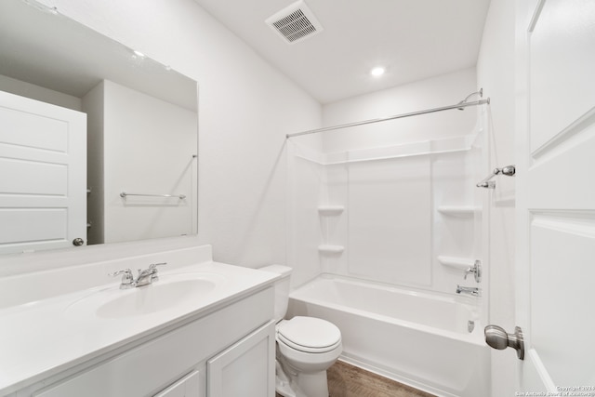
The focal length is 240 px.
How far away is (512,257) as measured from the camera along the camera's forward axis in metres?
1.02

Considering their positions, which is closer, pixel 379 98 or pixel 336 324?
pixel 336 324

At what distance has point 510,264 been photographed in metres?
1.04

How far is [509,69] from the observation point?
1.02 meters

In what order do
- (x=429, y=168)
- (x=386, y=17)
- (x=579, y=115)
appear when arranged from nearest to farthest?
1. (x=579, y=115)
2. (x=386, y=17)
3. (x=429, y=168)

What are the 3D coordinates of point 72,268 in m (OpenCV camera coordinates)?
(-0.92, 0.28, 0.96)

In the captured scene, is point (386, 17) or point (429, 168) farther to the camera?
point (429, 168)

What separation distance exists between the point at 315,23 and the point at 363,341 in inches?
92.3

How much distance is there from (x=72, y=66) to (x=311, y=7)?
4.39 ft

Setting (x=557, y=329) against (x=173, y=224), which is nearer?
(x=557, y=329)

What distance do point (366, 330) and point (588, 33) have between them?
194cm

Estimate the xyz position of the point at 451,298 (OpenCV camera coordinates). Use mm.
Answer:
(1403, 916, 2154)

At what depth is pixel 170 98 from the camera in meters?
1.35

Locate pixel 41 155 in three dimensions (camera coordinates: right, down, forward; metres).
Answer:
(-0.99, -0.17, 0.91)

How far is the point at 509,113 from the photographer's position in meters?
1.02

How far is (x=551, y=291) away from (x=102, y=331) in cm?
106

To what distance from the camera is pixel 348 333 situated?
74.4 inches

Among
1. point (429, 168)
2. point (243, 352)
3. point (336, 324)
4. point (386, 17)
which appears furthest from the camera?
point (429, 168)

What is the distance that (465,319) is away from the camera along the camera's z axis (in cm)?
196

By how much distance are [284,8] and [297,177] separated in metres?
1.36

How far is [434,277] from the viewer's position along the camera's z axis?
7.43 ft

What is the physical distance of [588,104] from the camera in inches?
12.2

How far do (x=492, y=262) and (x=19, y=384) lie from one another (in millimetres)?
1884
